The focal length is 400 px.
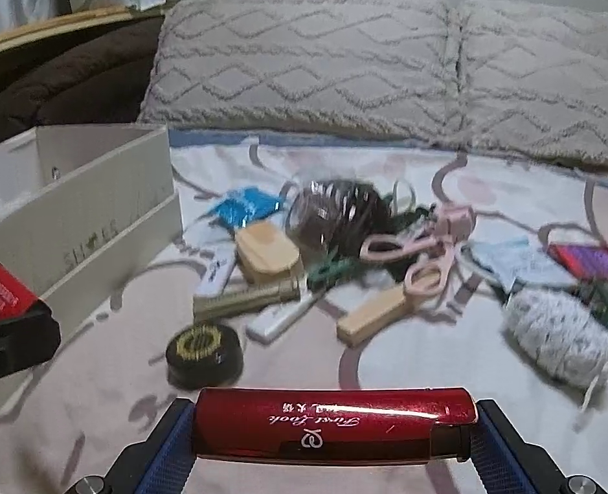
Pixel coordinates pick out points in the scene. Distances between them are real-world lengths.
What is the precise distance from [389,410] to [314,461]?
25 mm

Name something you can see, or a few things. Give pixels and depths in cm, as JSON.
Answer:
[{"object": "box", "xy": [105, 235], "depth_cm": 31.7}, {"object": "dark red glossy lighter", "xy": [332, 423], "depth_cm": 9.8}]

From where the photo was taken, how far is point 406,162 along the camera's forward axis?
18.42 inches

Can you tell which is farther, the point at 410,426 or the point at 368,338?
the point at 368,338

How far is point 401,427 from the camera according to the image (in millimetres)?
95

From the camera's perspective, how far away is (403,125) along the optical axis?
66.4 centimetres

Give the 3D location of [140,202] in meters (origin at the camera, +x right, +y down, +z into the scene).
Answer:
(-0.153, -0.045, 0.353)

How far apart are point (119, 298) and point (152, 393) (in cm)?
12.3

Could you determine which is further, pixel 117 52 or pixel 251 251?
pixel 117 52

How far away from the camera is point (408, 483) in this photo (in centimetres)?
16.2

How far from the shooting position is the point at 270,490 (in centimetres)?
16.7

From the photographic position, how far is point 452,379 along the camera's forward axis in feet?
0.70

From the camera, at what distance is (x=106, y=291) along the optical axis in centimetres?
32.6

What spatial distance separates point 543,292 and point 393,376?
11.4cm

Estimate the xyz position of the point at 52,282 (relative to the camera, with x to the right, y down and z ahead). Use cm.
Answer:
(-19.6, 2.1, 26.8)

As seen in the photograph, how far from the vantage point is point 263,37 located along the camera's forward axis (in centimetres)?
73.6

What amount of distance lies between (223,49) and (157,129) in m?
0.49

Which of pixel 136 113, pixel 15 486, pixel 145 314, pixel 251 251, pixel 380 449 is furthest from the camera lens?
pixel 136 113
